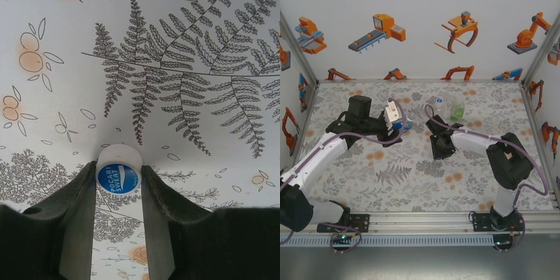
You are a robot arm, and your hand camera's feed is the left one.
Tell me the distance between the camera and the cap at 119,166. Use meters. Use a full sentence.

The z-distance from the camera to the cap at 119,166 is 0.13 m.

